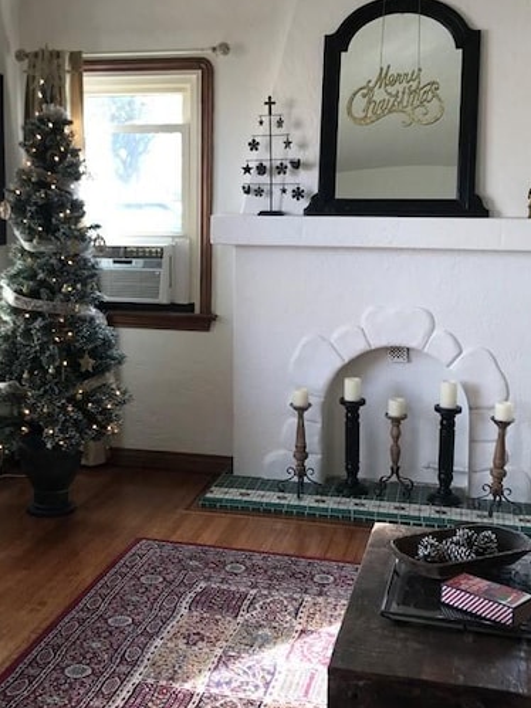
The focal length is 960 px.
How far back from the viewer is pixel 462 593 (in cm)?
235

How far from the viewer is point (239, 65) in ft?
15.8

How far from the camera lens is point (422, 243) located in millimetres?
4564

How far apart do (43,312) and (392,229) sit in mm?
1681

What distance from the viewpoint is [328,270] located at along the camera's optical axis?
474 centimetres

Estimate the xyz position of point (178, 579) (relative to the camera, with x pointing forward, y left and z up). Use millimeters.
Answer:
(3811, 345, -882)

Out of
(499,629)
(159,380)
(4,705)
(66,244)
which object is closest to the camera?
(499,629)

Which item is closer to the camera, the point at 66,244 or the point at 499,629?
the point at 499,629

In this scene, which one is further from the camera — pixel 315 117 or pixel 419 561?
pixel 315 117

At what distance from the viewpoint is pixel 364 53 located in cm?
461

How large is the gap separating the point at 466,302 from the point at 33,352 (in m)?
2.04

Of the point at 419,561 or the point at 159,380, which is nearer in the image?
the point at 419,561

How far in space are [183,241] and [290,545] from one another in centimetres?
174

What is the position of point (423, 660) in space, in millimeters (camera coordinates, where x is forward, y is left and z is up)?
(2145, -337, -657)

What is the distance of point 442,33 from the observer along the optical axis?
14.8ft

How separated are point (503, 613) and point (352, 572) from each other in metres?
1.70

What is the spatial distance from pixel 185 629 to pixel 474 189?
246cm

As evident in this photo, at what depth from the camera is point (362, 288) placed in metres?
4.74

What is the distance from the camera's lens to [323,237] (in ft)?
15.3

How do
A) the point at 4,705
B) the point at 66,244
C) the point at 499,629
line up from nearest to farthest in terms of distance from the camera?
the point at 499,629 < the point at 4,705 < the point at 66,244

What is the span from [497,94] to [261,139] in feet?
3.75

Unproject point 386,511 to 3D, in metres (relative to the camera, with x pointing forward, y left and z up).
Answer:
(4.56, -0.56, -0.73)

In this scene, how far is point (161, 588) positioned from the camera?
12.2ft
